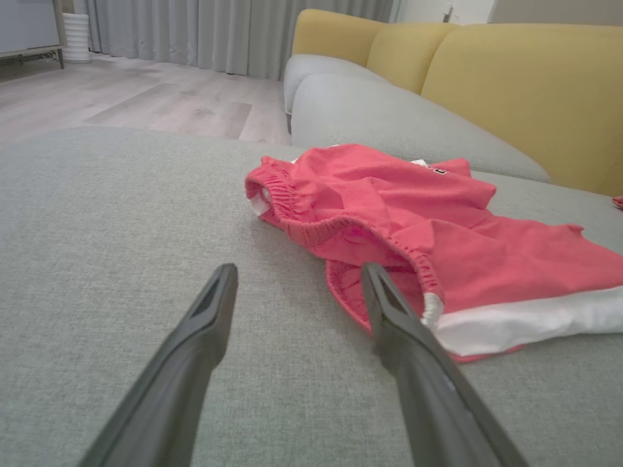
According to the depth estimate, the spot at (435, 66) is 1.6 metres from the camera.
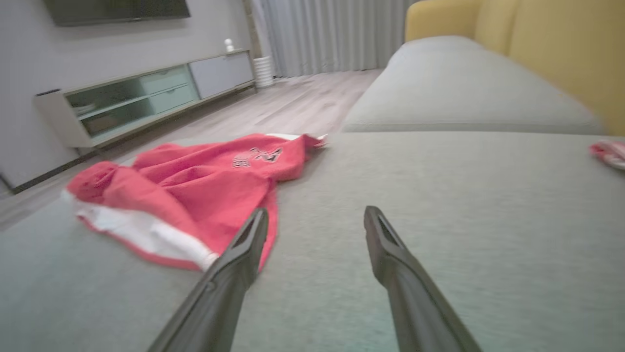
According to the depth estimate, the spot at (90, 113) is 1.6 metres from the camera.
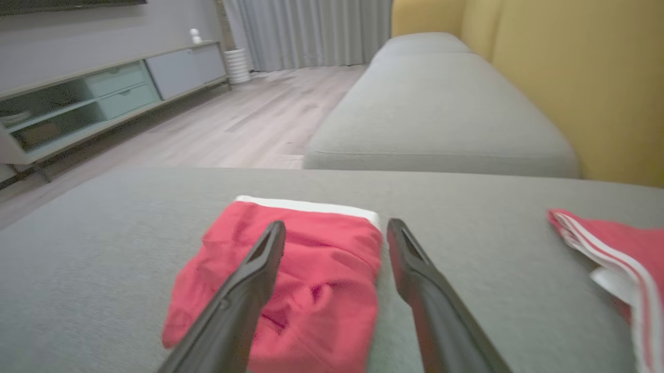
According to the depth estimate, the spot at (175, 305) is 0.2 metres from the camera.
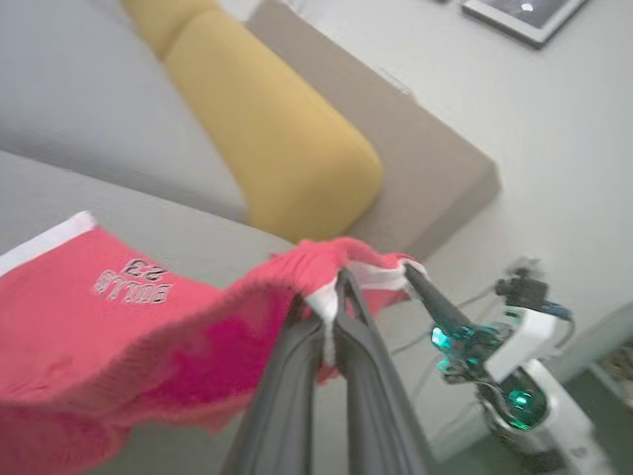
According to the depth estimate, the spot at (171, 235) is 0.5 metres from the camera.
